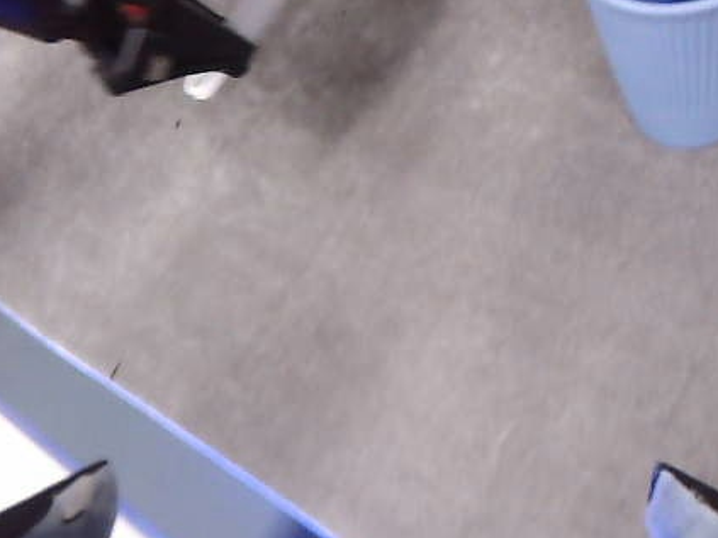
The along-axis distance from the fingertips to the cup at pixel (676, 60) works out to 180 mm.
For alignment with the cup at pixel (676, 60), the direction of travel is right.
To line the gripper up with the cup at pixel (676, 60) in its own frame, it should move 105 mm right and 64 mm up.
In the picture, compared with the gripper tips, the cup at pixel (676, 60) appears higher.
